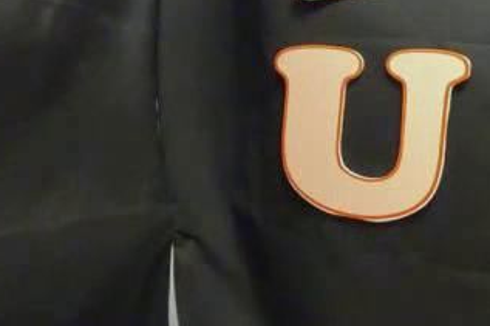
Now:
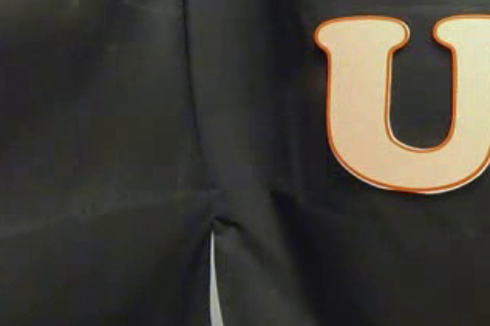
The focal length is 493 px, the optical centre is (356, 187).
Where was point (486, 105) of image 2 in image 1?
[432, 139]
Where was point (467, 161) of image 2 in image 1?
[412, 192]
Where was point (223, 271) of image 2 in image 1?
[181, 282]
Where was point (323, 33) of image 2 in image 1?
[282, 60]
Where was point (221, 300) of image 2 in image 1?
[179, 310]
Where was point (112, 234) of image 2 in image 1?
[72, 244]
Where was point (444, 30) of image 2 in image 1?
[396, 63]
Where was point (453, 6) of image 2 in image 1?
[407, 39]
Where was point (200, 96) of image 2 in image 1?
[166, 114]
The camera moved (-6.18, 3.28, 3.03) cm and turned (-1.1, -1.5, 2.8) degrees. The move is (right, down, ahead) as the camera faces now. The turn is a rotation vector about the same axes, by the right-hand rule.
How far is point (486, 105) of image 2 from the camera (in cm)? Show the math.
Match in image 1: (432, 139)
Lens distortion: too large to triangulate
Estimated depth: about 72.2 cm
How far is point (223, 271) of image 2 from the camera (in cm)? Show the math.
Match in image 1: (181, 282)
Lens distortion: too large to triangulate
Estimated depth: about 96.1 cm
